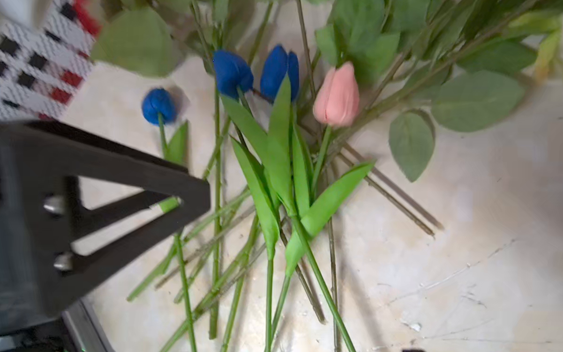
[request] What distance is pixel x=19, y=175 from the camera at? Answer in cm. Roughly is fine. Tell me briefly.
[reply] About 11 cm.
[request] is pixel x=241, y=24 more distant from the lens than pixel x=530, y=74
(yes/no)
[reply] Yes.
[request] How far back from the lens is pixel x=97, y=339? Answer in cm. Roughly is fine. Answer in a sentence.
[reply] It's about 35 cm away.
